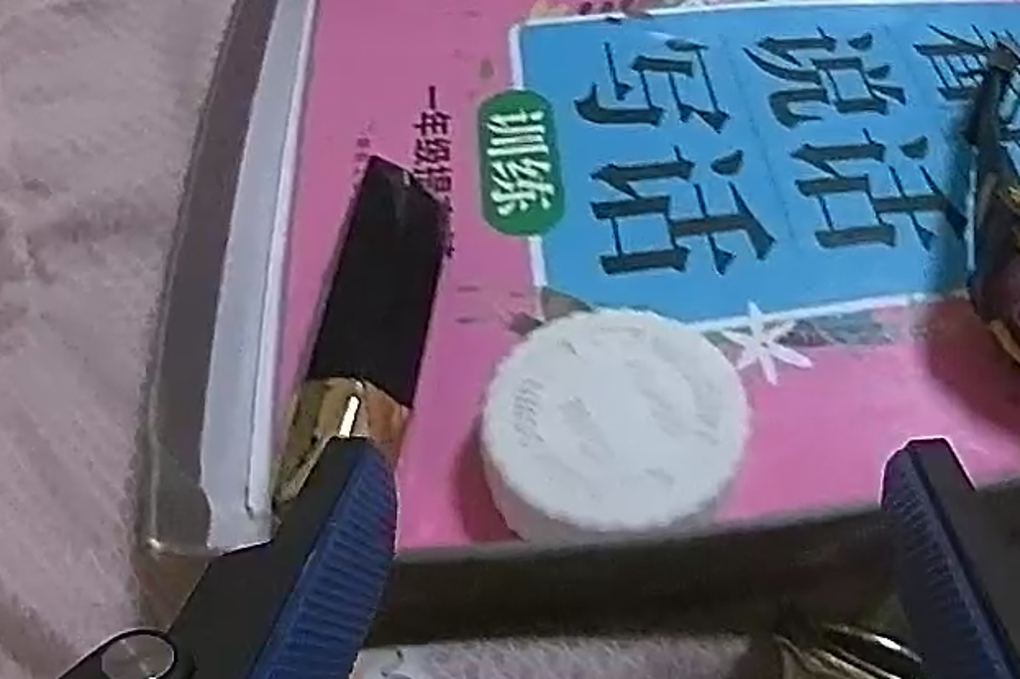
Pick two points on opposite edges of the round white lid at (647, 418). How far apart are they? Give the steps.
Real size ≈ 4.9 cm
Edges: (480, 439), (747, 406)
Apparent size = √((747 - 480)² + (439 - 406)²) = 269 px
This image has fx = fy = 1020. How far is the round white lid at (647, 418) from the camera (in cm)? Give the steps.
Distance = focal length × real size / apparent size = 1020 × 4.9 / 269 = 18.6 cm
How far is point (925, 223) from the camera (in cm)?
24.1
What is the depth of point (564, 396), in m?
0.183
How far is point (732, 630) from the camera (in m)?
0.172
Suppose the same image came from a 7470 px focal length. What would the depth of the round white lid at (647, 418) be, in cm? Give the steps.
Distance = focal length × real size / apparent size = 7470 × 4.9 / 269 = 136.1 cm
